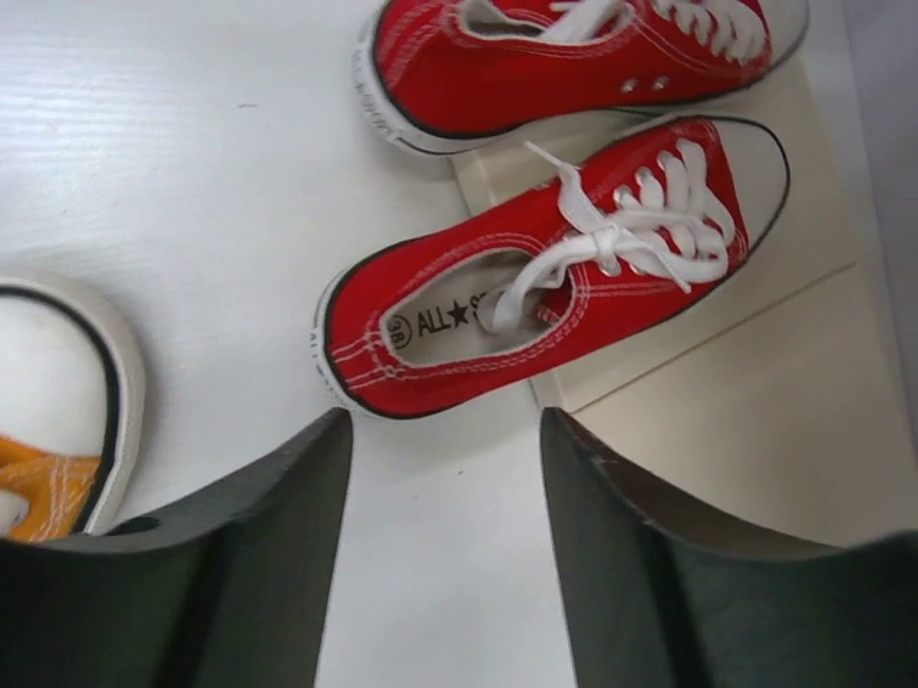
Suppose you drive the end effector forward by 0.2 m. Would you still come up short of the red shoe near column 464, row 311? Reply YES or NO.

NO.

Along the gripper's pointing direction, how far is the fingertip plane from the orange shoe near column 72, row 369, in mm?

Along where the gripper points, the separation between its tips and the orange shoe near column 72, row 369 is 28 mm.

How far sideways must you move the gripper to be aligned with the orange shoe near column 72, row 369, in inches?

With respect to the gripper tips, the lateral displacement of the orange shoe near column 72, row 369 is 5 in left.

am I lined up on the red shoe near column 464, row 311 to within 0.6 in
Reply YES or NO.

NO.

